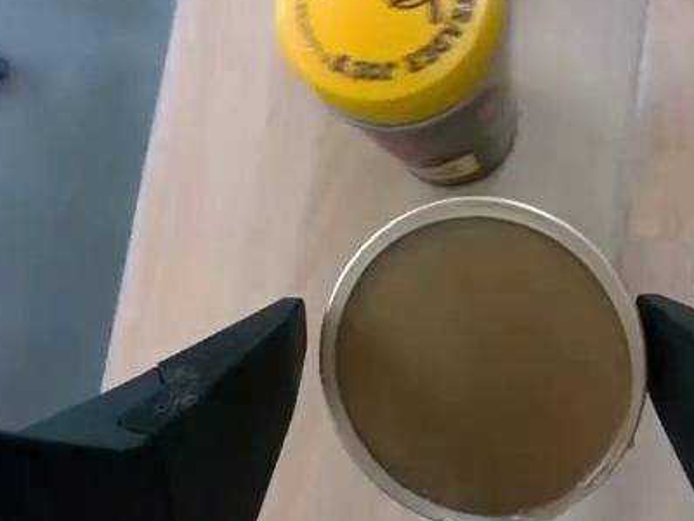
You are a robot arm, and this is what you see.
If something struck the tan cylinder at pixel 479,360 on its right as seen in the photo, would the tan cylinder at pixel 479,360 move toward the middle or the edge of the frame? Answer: the middle
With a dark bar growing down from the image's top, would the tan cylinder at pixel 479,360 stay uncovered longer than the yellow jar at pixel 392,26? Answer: yes
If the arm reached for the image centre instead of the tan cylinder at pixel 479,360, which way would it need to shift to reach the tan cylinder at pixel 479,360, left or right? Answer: right
